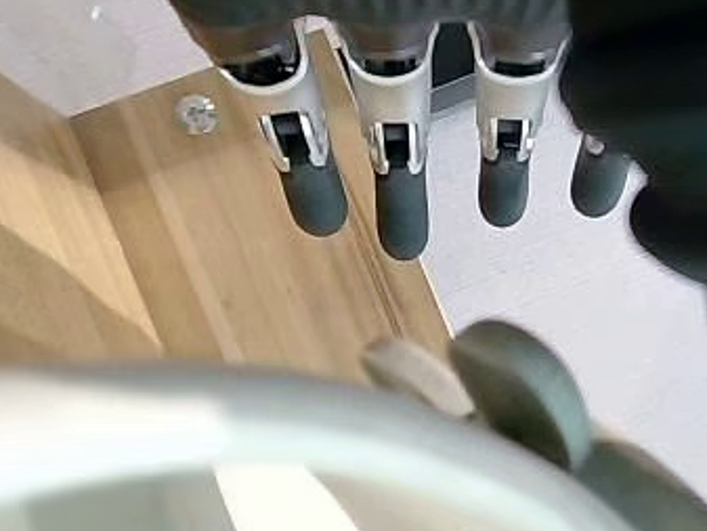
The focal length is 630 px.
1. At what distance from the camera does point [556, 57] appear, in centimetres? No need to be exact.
11 centimetres
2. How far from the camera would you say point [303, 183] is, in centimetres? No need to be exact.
14 centimetres
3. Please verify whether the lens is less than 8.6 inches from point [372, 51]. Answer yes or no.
yes
